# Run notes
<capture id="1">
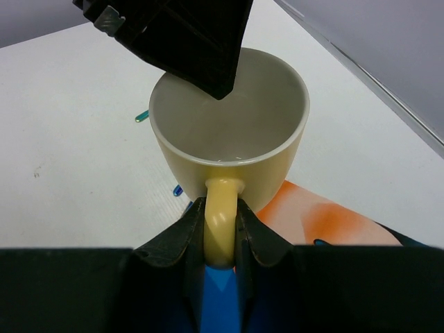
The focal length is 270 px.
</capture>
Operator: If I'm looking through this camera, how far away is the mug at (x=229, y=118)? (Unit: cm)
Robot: 18.8
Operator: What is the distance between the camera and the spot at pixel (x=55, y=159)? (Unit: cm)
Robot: 39.3
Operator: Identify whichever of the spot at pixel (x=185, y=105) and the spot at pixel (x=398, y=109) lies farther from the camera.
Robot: spot at pixel (x=398, y=109)
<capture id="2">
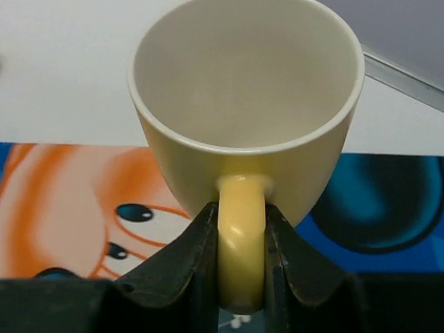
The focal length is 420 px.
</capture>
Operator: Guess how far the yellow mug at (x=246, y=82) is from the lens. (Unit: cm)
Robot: 18.6
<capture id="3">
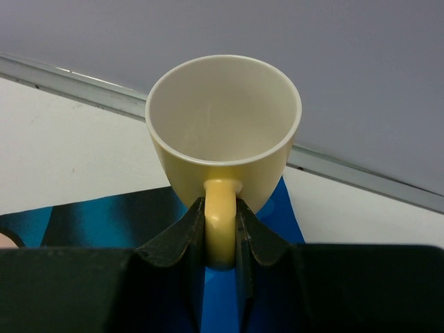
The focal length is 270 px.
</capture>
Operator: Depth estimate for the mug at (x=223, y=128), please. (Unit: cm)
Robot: 19.1
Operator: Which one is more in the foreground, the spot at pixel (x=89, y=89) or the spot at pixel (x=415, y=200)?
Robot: spot at pixel (x=415, y=200)
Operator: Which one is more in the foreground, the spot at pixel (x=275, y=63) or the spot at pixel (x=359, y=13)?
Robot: spot at pixel (x=359, y=13)
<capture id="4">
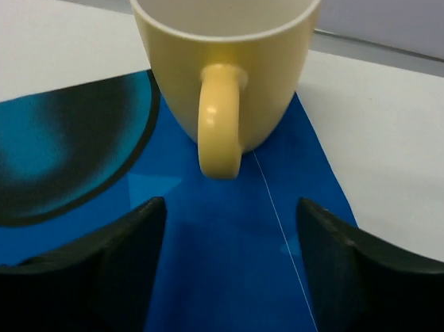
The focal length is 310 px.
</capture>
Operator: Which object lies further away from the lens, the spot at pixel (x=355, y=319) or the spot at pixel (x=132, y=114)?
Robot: spot at pixel (x=132, y=114)
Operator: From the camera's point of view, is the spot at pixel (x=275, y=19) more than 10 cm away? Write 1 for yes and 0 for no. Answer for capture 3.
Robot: 1
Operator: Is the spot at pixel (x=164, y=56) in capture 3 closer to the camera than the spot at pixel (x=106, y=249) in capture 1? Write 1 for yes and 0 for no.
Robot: 0
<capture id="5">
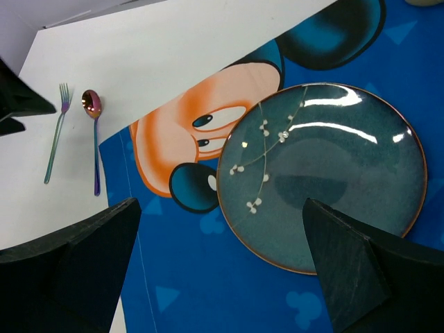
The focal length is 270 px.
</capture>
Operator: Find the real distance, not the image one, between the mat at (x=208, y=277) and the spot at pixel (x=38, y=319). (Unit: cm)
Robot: 27.1
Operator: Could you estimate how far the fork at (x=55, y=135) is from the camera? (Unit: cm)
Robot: 54.6
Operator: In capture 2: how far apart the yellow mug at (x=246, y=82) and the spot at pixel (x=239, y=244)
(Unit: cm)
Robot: 9.5
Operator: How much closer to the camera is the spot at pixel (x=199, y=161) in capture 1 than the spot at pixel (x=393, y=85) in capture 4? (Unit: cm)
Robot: 10.7
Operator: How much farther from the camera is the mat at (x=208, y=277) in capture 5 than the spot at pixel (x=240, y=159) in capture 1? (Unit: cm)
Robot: 11.8
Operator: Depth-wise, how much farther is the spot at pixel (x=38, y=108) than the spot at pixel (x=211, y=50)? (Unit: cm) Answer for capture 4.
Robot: 11.0
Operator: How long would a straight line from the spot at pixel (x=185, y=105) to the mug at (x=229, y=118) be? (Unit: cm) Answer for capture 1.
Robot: 3.4
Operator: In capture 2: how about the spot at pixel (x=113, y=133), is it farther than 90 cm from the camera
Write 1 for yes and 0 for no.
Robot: 0
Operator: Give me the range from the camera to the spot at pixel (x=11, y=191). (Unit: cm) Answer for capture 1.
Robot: 36.8
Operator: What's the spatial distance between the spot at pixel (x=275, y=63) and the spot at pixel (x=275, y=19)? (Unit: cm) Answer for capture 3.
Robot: 4.1
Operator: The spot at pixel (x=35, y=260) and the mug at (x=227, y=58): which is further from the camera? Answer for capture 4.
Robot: mug at (x=227, y=58)
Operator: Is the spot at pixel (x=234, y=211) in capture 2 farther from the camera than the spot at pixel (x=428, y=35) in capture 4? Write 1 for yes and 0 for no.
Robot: 0
